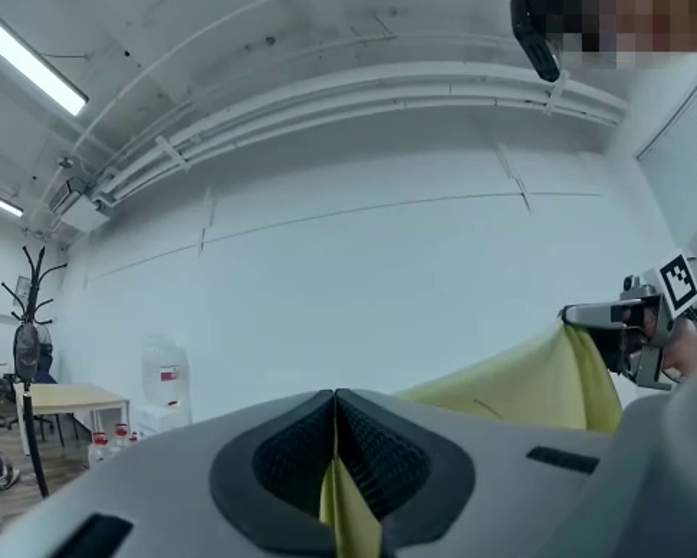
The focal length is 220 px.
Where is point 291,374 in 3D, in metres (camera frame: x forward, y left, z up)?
(1.173, 0.331, -0.564)

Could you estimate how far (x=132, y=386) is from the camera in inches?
50.13

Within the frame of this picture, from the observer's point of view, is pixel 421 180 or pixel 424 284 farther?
pixel 421 180

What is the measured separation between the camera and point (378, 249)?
132.8cm

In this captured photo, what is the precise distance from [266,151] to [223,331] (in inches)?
64.25

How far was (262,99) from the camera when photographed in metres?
1.068

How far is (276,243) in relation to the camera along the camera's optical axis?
1446 millimetres

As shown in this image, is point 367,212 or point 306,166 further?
point 306,166

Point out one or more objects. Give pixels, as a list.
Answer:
- cloth (352, 527)

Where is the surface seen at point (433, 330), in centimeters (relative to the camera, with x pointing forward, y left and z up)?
(114.6, -46.9, -27.7)

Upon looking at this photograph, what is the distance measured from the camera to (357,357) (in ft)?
3.801

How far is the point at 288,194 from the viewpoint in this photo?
5.154ft

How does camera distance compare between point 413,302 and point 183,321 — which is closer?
point 413,302

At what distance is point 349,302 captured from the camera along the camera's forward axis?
125.5 cm

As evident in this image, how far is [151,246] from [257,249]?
1.374 meters

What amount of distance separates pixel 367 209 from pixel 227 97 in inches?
63.04

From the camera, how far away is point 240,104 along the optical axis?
107.8 centimetres

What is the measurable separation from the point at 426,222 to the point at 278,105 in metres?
1.247
